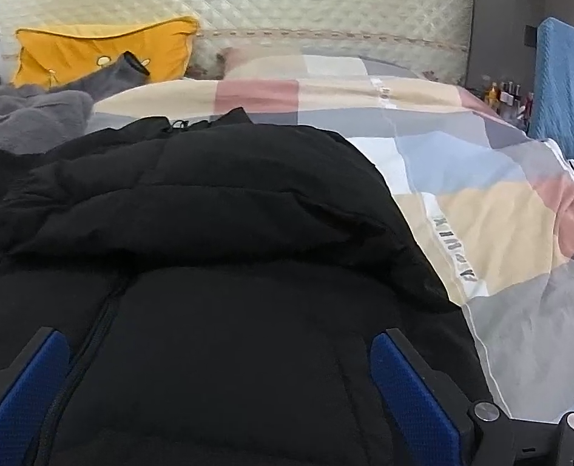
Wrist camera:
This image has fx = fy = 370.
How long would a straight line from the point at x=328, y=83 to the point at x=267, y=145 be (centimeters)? About 58.5 centimeters
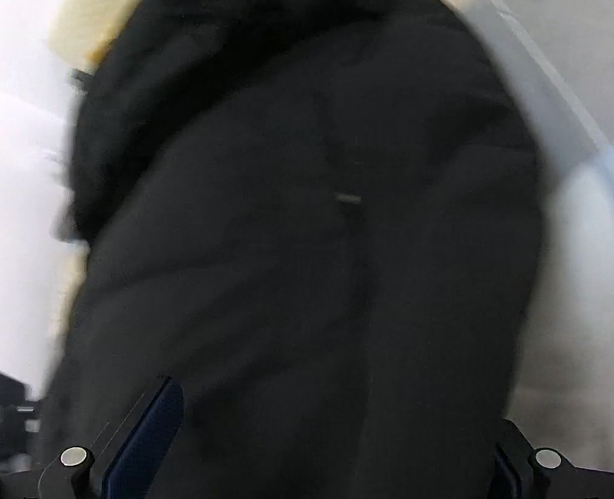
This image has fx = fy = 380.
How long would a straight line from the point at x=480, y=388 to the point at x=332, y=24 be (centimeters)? About 25.9 centimeters
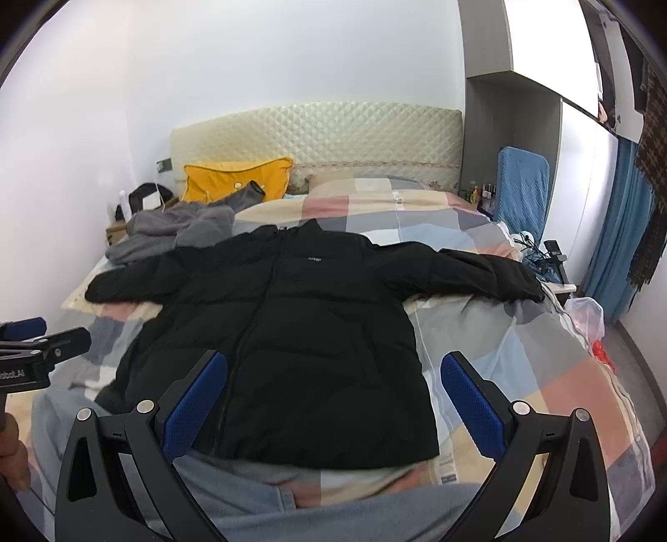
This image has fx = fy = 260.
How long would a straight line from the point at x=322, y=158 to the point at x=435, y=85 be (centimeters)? About 83.2 centimeters
